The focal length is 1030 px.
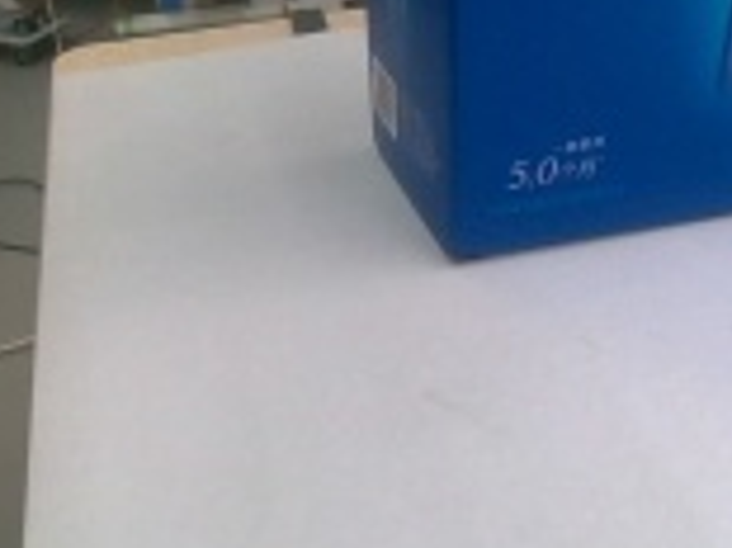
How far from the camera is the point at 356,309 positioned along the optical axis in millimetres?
342

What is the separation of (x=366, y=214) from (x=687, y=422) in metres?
0.150

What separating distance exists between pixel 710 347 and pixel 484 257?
8.2 centimetres

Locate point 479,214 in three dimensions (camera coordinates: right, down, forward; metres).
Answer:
(0.037, -0.020, 0.345)

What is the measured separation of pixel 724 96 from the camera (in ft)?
1.118

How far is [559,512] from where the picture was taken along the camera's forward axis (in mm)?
264

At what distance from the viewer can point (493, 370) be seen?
311mm

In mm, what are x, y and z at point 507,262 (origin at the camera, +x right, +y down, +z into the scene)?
(48, -4, 359)

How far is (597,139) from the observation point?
0.339 meters

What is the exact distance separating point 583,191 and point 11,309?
1.402 m

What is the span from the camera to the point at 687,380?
0.302 metres

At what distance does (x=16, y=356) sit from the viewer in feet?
4.949

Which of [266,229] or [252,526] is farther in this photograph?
[266,229]

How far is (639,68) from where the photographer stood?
1.074ft

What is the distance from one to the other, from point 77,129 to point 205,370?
8.09 inches

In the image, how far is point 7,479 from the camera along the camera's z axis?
1.296 meters

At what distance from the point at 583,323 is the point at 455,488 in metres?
0.081

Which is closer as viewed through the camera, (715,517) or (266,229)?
(715,517)

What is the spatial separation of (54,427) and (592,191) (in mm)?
190

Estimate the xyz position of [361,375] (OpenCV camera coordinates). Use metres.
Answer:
(-0.002, 0.030, 0.314)
